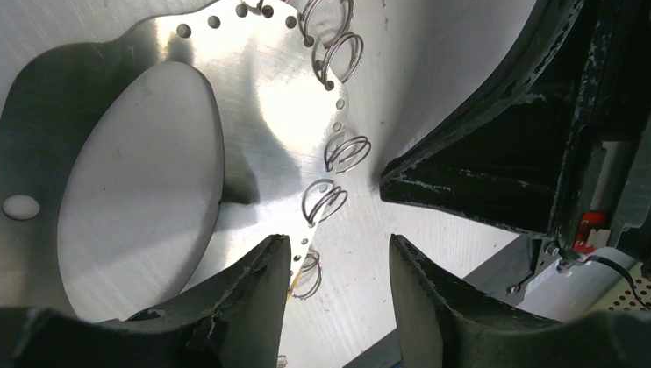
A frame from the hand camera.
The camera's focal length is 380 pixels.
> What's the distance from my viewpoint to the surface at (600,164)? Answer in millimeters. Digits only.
119
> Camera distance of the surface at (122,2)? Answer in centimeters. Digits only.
12.5
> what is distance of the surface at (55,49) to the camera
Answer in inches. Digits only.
4.7
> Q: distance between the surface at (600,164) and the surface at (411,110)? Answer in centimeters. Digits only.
10.4
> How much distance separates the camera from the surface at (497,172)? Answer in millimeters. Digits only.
150
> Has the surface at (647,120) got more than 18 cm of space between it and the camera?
Nope
